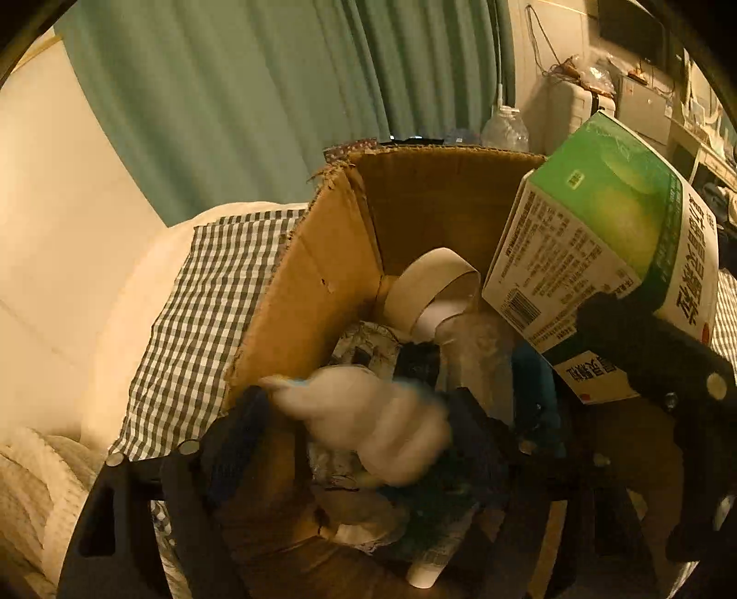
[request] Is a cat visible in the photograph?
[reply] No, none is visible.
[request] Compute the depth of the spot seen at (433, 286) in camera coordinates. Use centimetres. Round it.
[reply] 18 cm.
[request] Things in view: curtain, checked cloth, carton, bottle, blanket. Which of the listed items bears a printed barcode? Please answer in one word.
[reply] Carton
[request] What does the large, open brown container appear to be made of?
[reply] Corrugated cardboard
